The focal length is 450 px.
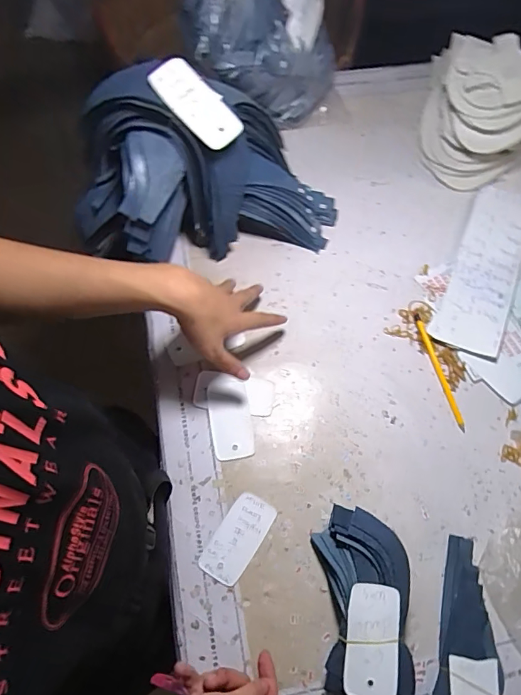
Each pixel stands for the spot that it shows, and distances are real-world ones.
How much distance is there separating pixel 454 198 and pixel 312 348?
372mm

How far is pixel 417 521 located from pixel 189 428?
30.9 cm

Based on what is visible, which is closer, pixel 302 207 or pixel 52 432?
pixel 52 432

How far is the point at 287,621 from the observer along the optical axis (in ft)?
1.537

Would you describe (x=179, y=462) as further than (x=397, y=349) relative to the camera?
No

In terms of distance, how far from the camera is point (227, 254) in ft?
2.325

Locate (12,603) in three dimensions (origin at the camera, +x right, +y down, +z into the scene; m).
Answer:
(-0.152, 0.157, 0.265)

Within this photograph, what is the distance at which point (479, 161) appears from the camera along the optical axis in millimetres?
741

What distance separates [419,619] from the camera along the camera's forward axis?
460 mm

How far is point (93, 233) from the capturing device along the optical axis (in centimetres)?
65.9

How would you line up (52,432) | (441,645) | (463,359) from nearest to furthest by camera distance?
(52,432) → (441,645) → (463,359)

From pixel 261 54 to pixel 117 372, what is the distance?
0.502 meters

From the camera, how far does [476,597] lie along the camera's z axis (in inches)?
18.54

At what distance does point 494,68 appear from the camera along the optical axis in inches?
27.34

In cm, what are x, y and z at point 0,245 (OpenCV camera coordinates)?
(-23.7, -8.9, 44.1)

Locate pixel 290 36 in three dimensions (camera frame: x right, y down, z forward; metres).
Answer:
(0.048, -0.445, 0.713)

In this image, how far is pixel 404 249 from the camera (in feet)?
2.316

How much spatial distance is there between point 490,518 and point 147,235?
560 millimetres

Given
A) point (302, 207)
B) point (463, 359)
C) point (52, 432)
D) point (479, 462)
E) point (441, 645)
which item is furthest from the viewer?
point (302, 207)

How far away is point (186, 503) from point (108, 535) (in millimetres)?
193

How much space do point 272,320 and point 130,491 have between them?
0.290m

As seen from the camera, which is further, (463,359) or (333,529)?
(463,359)

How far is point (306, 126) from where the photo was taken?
0.826m
